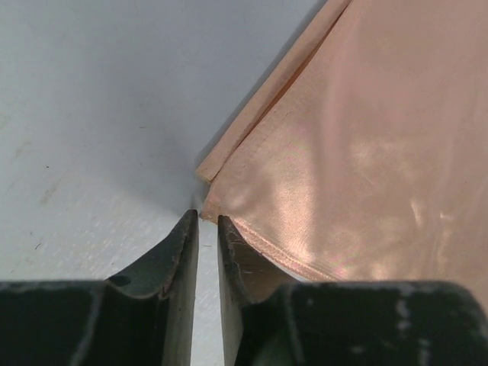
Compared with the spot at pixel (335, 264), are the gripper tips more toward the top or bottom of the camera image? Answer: Top
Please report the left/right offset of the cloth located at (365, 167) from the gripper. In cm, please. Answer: Right by 8.0 cm
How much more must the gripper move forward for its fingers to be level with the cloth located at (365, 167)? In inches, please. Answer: Roughly 1.2 in
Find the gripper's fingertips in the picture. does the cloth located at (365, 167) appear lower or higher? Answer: Higher
